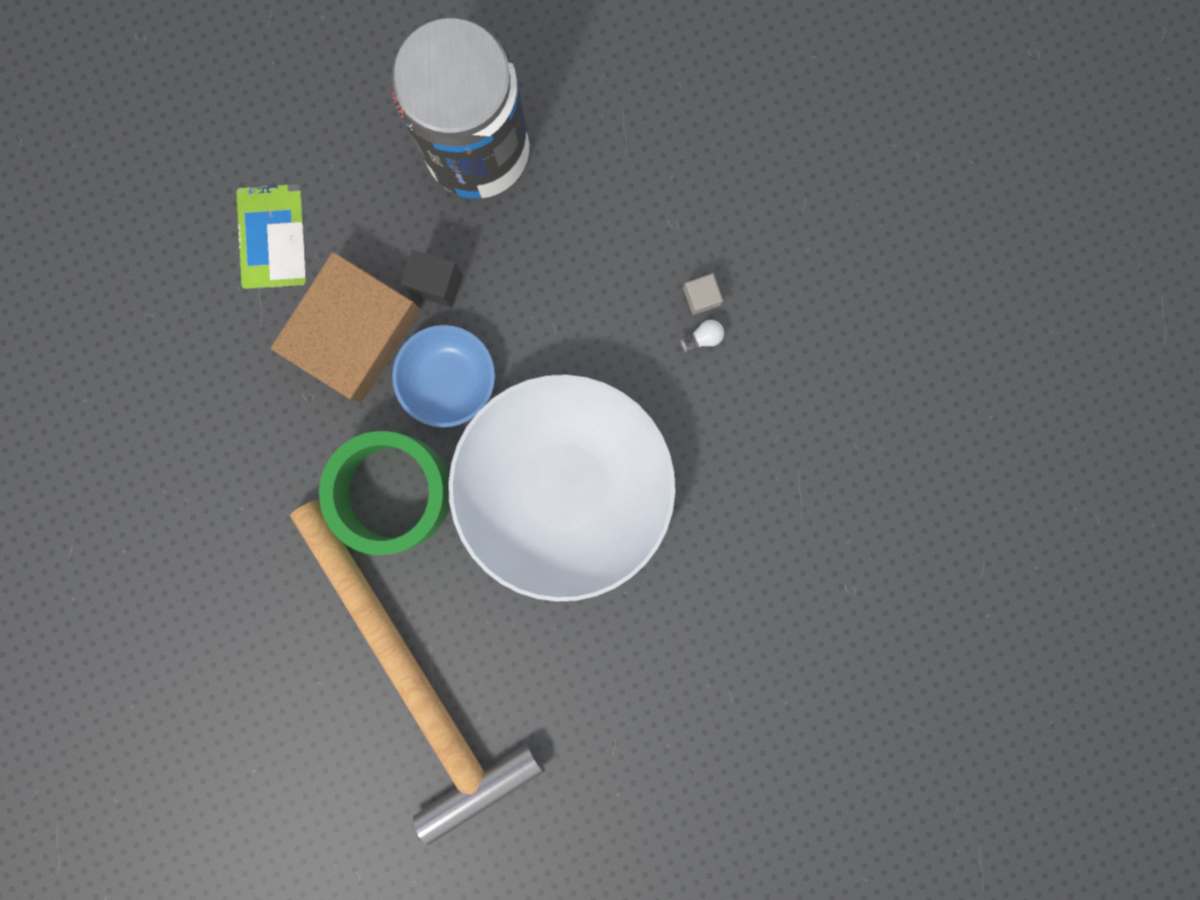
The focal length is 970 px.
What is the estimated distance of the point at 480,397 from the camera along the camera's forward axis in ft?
2.627

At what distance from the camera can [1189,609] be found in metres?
0.807

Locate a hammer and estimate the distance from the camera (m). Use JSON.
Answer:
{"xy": [416, 693], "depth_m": 0.780}

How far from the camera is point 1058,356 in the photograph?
32.10 inches

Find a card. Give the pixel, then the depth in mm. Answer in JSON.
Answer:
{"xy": [271, 236], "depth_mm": 819}

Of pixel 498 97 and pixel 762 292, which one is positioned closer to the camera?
pixel 498 97

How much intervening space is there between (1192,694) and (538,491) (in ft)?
1.872

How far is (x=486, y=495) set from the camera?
79.7cm

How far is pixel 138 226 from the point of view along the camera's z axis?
82.0 centimetres

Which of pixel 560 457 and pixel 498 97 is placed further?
pixel 560 457

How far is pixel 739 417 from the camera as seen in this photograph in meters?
0.814

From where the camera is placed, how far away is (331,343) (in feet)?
2.553

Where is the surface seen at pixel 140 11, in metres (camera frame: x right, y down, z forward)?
(-0.394, -0.376, 0.827)

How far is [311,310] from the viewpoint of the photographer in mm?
779

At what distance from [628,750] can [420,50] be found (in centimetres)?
56.4

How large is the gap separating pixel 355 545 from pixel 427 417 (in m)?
0.119

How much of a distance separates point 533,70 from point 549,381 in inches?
10.85

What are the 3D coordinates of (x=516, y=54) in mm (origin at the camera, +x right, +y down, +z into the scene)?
(-71, -338, 826)
